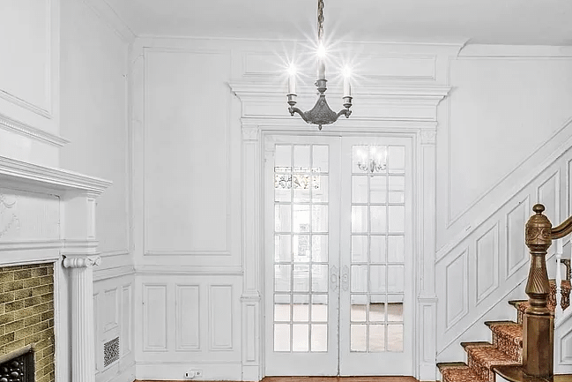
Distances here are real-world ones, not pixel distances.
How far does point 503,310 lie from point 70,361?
12.7 ft

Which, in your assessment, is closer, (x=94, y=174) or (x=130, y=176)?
(x=94, y=174)

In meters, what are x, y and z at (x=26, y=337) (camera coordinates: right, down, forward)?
(-1.48, 0.85, 2.81)

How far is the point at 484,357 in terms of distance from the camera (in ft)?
12.9

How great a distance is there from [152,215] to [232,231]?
783 mm

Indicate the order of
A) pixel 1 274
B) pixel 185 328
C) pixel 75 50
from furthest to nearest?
pixel 185 328, pixel 75 50, pixel 1 274

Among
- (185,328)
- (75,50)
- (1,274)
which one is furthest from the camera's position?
(185,328)

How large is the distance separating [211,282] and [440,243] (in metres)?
2.30

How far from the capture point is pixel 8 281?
268 centimetres

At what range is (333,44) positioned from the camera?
190 inches

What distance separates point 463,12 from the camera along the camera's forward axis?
4.17 metres

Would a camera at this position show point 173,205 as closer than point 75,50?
No

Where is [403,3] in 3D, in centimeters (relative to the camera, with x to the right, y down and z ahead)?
(97, -151, 404)

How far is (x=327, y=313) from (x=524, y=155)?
255cm

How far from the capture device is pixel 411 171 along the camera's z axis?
15.8ft

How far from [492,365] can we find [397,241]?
153cm

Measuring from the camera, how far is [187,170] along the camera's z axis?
4806 mm

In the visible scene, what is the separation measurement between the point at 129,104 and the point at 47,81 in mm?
1639

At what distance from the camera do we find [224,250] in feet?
15.5

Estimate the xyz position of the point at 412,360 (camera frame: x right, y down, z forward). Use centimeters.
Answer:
(129, 171, 463)

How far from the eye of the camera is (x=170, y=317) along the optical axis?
4704 mm

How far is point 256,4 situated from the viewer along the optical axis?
415 cm

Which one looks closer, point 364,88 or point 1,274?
point 1,274
